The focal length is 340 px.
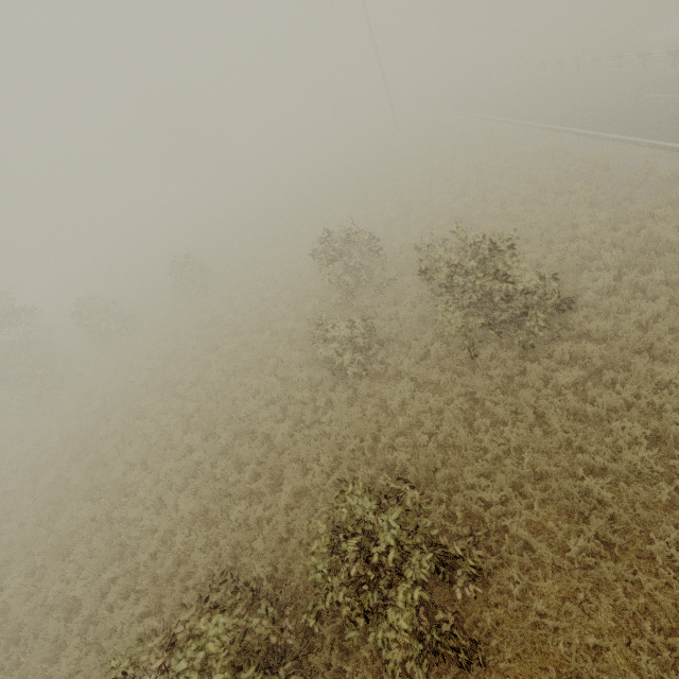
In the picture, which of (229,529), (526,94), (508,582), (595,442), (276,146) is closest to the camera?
(508,582)

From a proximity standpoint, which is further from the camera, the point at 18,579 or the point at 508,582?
the point at 18,579

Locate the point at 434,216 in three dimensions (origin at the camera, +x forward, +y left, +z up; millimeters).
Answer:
(17734, -4960, 6401)

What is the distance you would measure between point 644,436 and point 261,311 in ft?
49.0

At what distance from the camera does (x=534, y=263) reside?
40.0 ft

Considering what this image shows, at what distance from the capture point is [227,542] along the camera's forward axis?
8953mm

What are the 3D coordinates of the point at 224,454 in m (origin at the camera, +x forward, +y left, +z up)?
(11.59, 3.93, -3.93)

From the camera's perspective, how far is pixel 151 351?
19031 millimetres

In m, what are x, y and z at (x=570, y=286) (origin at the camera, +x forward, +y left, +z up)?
(10.24, -6.96, 1.58)

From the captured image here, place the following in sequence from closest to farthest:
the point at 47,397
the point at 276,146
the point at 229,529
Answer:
the point at 229,529 → the point at 47,397 → the point at 276,146

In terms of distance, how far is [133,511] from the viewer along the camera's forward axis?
10.5m

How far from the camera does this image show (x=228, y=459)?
11094 mm

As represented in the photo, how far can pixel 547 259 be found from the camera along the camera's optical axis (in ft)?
38.0

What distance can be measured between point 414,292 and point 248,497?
9184 mm

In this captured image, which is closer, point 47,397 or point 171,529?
point 171,529

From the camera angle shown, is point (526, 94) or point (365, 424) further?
point (526, 94)

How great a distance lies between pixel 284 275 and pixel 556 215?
13.5m

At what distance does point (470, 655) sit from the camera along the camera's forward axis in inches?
225

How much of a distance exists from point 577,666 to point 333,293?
44.0 feet

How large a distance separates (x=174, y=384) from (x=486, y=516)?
1408 centimetres
